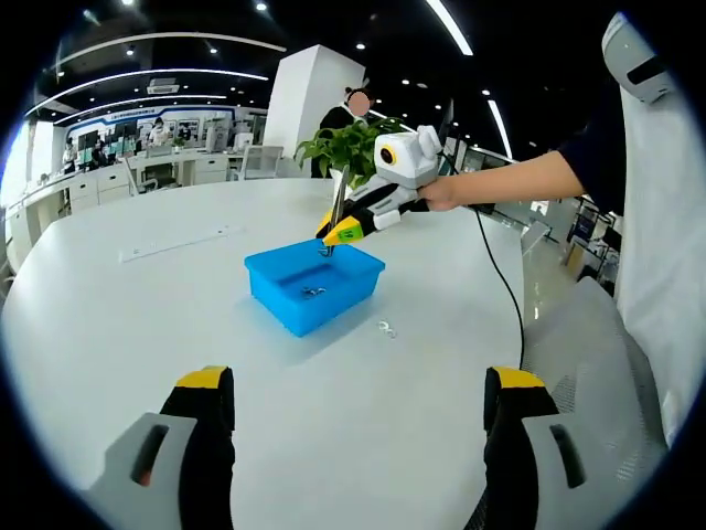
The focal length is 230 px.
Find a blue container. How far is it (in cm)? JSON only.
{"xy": [285, 275], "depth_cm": 34.2}
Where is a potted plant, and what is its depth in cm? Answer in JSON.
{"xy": [349, 146], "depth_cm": 62.3}
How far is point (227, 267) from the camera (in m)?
0.338
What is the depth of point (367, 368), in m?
0.231
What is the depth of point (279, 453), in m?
0.130
